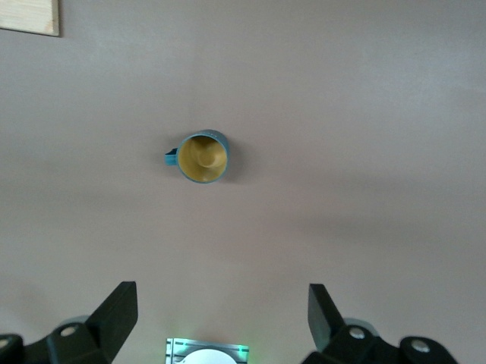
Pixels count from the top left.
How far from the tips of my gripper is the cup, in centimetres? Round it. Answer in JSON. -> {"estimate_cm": 42}
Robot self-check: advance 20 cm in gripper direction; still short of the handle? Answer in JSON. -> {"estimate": true}
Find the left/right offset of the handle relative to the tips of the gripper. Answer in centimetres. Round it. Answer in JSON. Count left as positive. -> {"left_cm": 11}
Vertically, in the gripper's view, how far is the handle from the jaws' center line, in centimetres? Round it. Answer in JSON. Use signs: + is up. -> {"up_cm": 6}
